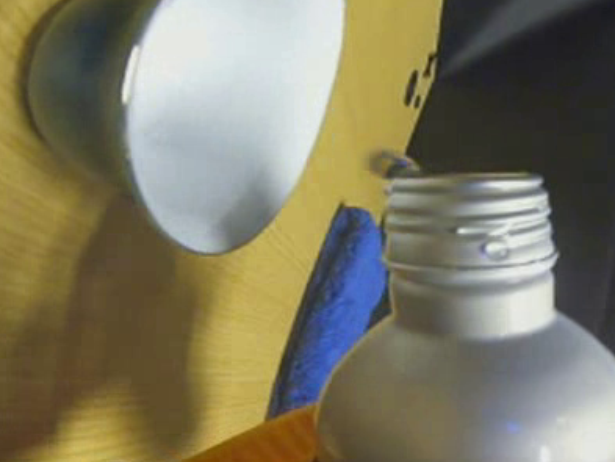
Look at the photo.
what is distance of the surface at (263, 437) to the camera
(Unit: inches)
The surface at (263, 437) sits 4.5 in from the camera.
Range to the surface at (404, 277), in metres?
The surface at (404, 277) lies at roughly 0.087 m from the camera.
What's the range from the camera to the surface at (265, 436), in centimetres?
The surface at (265, 436) appears at a camera distance of 11.4 cm.
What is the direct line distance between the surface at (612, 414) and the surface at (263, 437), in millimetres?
The surface at (612, 414) and the surface at (263, 437) are 78 mm apart.
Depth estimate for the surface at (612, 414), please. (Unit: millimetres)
Seen from the camera, the surface at (612, 414) lies at a depth of 71 mm.
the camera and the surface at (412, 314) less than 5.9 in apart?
yes
